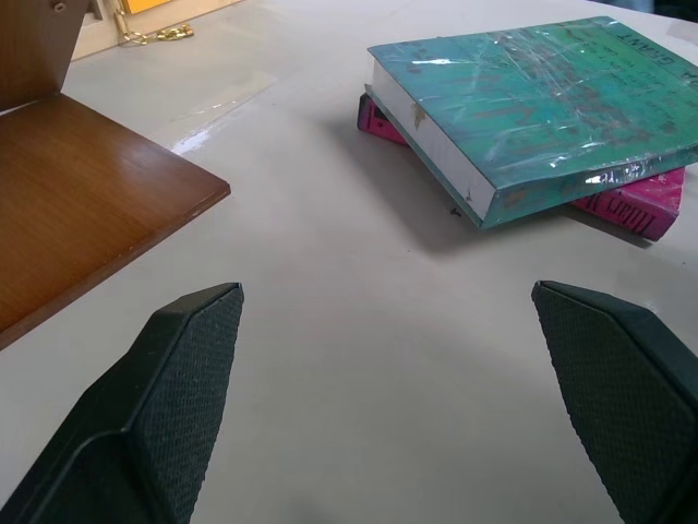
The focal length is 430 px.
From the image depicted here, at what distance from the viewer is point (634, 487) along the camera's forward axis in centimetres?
6.6

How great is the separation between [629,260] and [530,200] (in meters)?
0.077

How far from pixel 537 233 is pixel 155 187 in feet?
0.766

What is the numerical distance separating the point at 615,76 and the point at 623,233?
0.389 ft

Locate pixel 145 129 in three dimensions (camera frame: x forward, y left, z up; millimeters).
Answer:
(316, 150, 99)

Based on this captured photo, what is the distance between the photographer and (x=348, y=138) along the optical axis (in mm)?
324

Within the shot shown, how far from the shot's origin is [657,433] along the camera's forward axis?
0.203 feet

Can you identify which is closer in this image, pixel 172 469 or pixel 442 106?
pixel 172 469

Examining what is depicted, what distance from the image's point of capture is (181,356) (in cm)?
6.8

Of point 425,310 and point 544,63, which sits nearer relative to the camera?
point 425,310

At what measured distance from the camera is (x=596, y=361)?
77 mm

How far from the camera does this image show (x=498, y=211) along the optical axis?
22.7cm

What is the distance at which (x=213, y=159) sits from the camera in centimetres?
29.5

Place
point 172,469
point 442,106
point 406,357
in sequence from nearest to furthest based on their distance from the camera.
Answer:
1. point 172,469
2. point 406,357
3. point 442,106

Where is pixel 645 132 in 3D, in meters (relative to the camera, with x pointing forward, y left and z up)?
(0.257, -0.178, 0.079)

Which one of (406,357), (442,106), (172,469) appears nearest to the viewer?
(172,469)

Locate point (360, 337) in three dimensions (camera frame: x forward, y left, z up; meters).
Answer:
(0.197, -0.005, -0.034)

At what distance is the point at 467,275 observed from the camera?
0.764 feet

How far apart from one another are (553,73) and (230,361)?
309mm

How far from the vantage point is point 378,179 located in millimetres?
290

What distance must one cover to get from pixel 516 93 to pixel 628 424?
258 millimetres

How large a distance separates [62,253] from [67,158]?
9.0 cm

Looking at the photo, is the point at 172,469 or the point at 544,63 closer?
the point at 172,469
